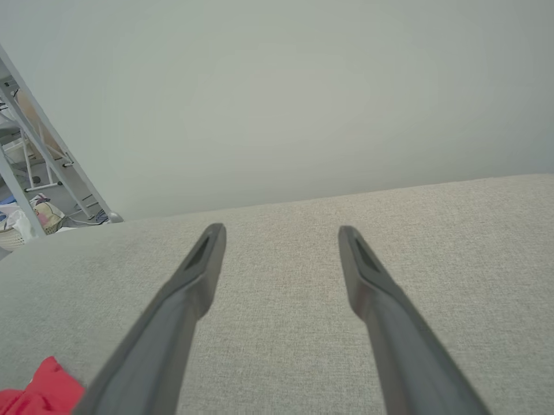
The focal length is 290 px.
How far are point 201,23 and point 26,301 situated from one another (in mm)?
547

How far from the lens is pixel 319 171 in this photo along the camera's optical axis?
25.79 inches

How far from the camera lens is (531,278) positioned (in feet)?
0.843

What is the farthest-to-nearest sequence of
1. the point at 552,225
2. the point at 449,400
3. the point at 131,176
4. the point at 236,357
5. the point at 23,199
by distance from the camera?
the point at 23,199 → the point at 131,176 → the point at 552,225 → the point at 236,357 → the point at 449,400

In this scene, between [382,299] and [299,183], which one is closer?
[382,299]

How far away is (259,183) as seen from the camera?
708 millimetres

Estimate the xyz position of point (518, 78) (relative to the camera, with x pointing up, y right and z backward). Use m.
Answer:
(0.223, 0.415, -0.477)

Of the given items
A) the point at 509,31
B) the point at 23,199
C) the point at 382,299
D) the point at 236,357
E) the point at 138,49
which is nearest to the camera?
the point at 382,299

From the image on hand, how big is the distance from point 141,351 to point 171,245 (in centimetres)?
39.5

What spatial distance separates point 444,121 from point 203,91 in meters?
0.485

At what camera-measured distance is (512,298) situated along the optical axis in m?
0.245

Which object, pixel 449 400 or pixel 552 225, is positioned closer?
pixel 449 400

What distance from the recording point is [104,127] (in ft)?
2.281

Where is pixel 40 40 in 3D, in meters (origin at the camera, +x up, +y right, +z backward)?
(0.369, -0.519, -0.587)

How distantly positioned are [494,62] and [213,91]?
1.691 ft

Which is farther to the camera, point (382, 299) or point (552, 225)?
point (552, 225)

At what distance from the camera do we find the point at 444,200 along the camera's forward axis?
38.3cm

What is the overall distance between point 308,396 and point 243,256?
0.601ft

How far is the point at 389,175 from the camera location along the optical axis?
631 millimetres

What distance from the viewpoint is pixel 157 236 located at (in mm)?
467

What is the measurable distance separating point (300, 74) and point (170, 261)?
0.409m

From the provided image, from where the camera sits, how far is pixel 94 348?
0.299 meters

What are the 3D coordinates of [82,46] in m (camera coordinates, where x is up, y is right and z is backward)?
(0.345, -0.414, -0.579)
